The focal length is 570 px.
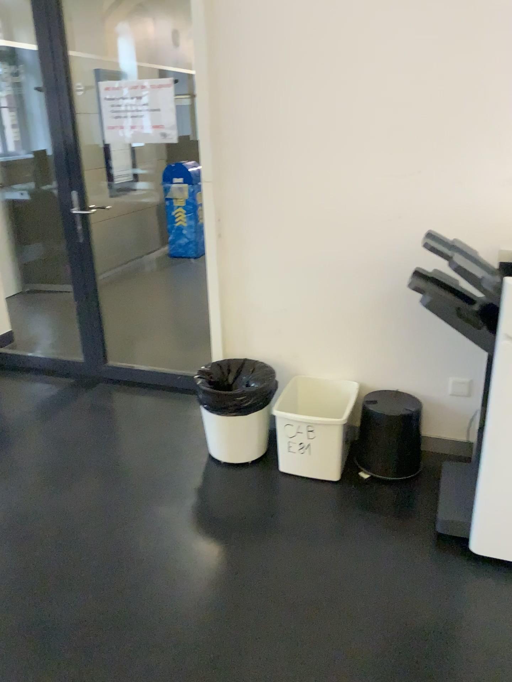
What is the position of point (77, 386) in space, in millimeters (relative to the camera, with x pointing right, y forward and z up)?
(-1083, 3463, -322)

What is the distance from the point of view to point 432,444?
2.63 meters

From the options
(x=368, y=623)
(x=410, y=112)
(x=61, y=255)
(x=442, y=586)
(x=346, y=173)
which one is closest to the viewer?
(x=368, y=623)

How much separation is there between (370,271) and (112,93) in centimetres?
163

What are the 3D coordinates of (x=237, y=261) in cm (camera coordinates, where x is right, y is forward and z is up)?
(-8, 266, 34)

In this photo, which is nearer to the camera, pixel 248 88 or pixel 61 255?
pixel 248 88

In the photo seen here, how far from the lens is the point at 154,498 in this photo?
2.38 m

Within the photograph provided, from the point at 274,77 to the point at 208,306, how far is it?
3.56ft

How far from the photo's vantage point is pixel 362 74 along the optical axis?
222cm

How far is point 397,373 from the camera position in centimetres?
260

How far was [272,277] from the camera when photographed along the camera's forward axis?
2629 millimetres

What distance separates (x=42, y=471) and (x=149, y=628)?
1.08 m

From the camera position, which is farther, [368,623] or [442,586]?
[442,586]

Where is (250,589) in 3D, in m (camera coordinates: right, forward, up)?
(-0.01, 1.90, -0.85)

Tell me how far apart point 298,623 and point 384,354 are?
1.24 metres

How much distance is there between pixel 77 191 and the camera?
3203mm

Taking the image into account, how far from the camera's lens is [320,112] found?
7.59 feet

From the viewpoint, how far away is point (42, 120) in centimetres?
308

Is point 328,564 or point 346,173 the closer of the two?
point 328,564

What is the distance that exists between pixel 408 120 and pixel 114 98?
1.54 m

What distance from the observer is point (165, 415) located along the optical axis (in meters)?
3.07

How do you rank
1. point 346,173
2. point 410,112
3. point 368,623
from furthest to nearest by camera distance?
point 346,173 > point 410,112 > point 368,623

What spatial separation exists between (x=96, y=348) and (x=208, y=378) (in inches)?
43.0
